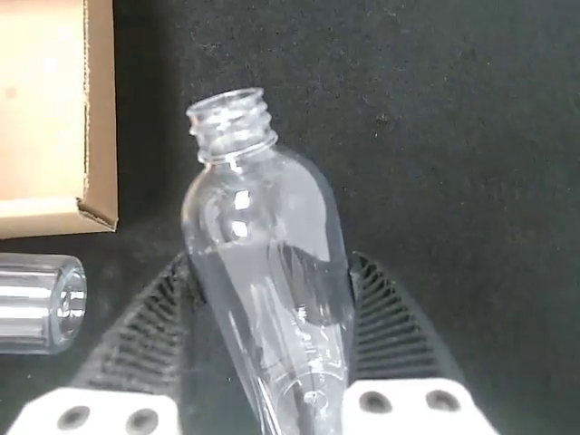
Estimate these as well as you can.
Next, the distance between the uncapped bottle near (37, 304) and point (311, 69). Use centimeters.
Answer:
Around 17.5 centimeters
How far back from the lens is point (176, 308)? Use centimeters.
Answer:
Around 10.7 centimeters
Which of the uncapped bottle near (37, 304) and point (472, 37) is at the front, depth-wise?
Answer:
The uncapped bottle near (37, 304)
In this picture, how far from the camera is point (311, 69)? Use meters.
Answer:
Around 0.229 meters
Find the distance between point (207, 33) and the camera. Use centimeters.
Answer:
Around 22.9 centimeters
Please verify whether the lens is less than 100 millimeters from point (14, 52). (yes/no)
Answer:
No
